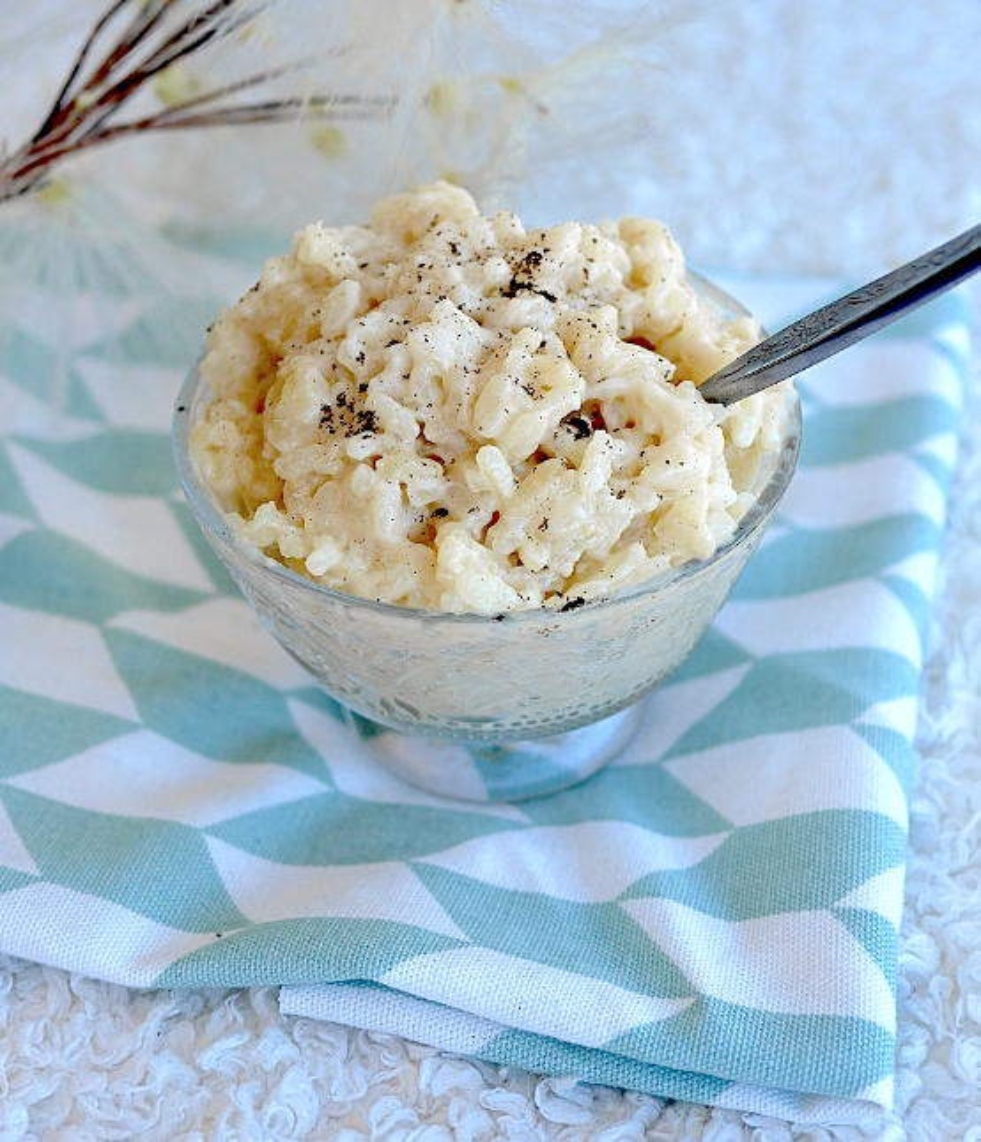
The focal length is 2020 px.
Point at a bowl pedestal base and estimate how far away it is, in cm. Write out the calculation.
Position in the image: (502, 760)
Opposite edges: (381, 763), (633, 735)
Apparent size = sqrt((633 - 381)^2 + (763 - 735)^2) = 254 px
Actual size ≈ 5.0 cm
Depth = focal length * actual size / apparent size = 2020 * 5.0 / 254 = 39.8 cm
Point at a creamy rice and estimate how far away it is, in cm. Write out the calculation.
Position in the image: (478, 411)
Opposite edges: (218, 401), (781, 422)
Apparent size = sqrt((781 - 218)^2 + (422 - 401)^2) = 563 px
Actual size ≈ 9.6 cm
Depth = focal length * actual size / apparent size = 2020 * 9.6 / 563 = 34.4 cm
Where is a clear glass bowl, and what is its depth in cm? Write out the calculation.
Position in the image: (482, 663)
Opposite edges: (280, 641), (689, 652)
Apparent size = sqrt((689 - 280)^2 + (652 - 641)^2) = 409 px
Actual size ≈ 7.2 cm
Depth = focal length * actual size / apparent size = 2020 * 7.2 / 409 = 35.6 cm
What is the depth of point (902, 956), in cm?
35.9
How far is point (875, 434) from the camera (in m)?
0.463
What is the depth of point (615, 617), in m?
0.338
